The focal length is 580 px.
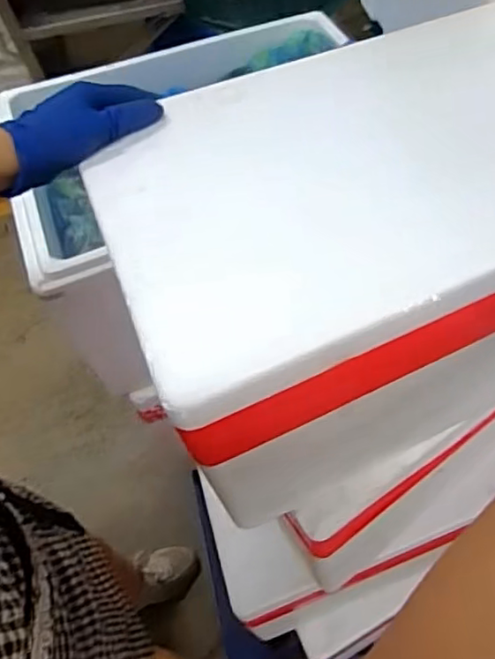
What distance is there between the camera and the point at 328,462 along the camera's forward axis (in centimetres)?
45.1

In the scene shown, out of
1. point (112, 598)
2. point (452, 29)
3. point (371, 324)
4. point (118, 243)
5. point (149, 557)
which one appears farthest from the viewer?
point (149, 557)

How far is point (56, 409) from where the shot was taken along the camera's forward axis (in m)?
1.588

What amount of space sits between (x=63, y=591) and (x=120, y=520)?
2.630ft

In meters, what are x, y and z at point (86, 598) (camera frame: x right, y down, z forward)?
(-0.156, 0.274, 0.647)

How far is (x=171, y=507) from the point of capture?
1.396 m

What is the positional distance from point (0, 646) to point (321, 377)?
19.5cm

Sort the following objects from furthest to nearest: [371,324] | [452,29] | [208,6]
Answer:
[208,6] > [452,29] > [371,324]

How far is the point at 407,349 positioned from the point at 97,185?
259 mm

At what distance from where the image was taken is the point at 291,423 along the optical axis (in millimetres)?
381

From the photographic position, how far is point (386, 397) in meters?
0.404

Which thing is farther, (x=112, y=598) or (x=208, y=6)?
(x=208, y=6)

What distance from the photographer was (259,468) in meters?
0.412

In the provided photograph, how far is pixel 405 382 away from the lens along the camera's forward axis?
0.401 m

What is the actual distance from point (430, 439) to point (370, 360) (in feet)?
0.664

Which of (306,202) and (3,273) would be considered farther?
(3,273)

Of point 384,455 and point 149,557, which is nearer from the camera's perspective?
point 384,455

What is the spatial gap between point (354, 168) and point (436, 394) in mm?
187

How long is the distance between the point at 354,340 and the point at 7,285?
1.767 metres

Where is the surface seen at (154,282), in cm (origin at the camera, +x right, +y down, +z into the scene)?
(-5.6, -3.1, 38.1)

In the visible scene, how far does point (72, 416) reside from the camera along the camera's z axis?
62.01 inches

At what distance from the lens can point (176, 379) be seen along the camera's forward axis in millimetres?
335

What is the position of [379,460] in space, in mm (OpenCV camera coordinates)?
(116, 112, 490)
